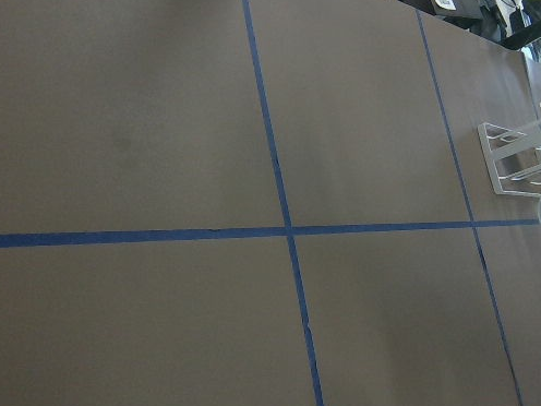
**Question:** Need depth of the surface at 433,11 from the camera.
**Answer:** Roughly 1034mm.

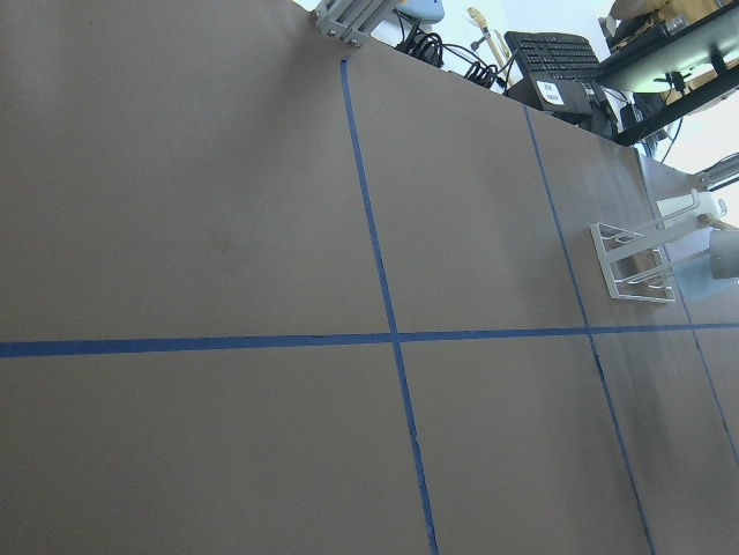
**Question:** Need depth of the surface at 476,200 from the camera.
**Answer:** Roughly 736mm.

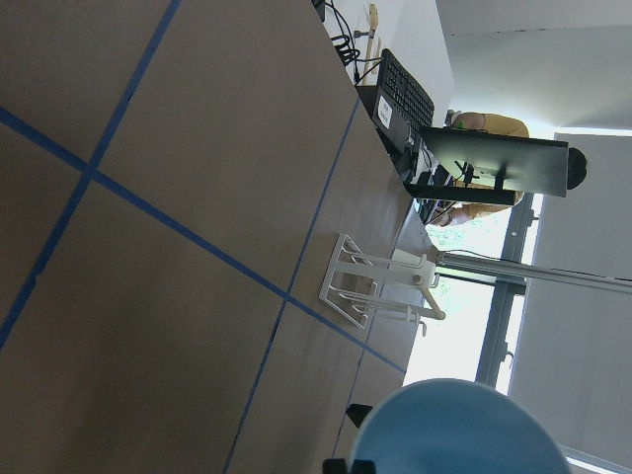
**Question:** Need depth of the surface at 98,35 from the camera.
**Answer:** Roughly 406mm.

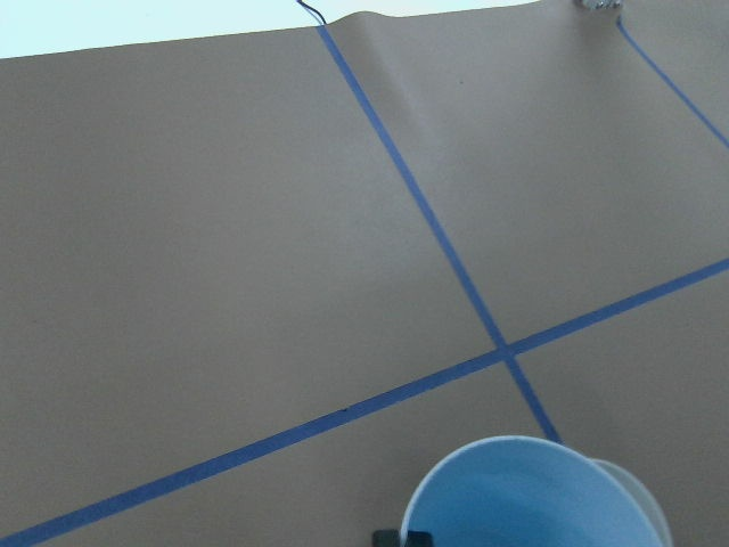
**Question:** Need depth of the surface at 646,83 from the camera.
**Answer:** Roughly 637mm.

